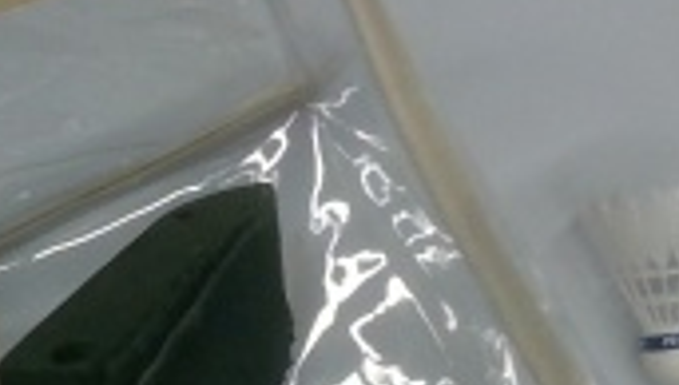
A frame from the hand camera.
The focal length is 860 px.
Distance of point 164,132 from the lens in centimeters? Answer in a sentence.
Relative to the camera, point 164,132 sits at a depth of 37 centimetres.
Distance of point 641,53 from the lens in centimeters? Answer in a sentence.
Relative to the camera, point 641,53 sits at a depth of 38 centimetres.
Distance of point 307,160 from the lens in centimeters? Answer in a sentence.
Relative to the camera, point 307,160 sits at a depth of 36 centimetres.
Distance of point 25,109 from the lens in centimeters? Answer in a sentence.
Relative to the camera, point 25,109 sits at a depth of 37 centimetres.
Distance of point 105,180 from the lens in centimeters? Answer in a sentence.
Relative to the camera, point 105,180 sits at a depth of 36 centimetres.
